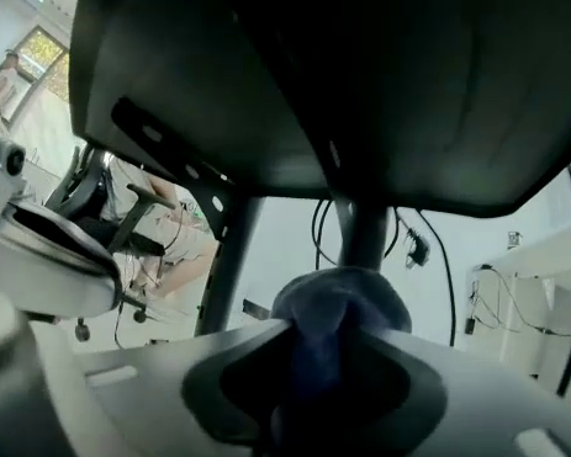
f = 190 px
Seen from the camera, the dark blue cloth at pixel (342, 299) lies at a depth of 0.092 m.
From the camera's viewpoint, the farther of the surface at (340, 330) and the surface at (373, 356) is the surface at (340, 330).
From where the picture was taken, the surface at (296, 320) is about 0.096 m away.
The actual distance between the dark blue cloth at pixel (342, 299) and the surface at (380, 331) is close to 0.026 m.
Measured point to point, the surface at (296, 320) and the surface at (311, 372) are 0.028 m apart.
